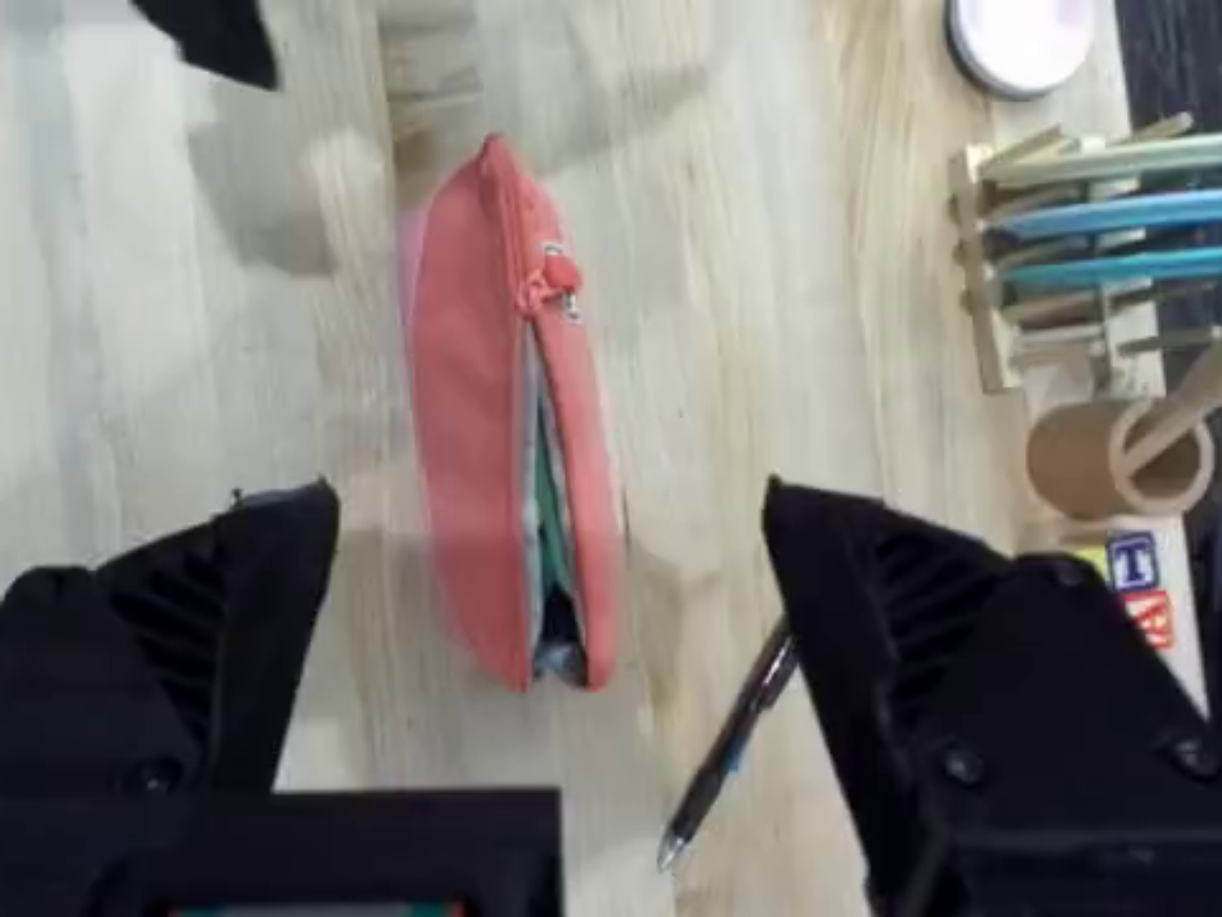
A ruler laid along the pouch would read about 22.2 centimeters.
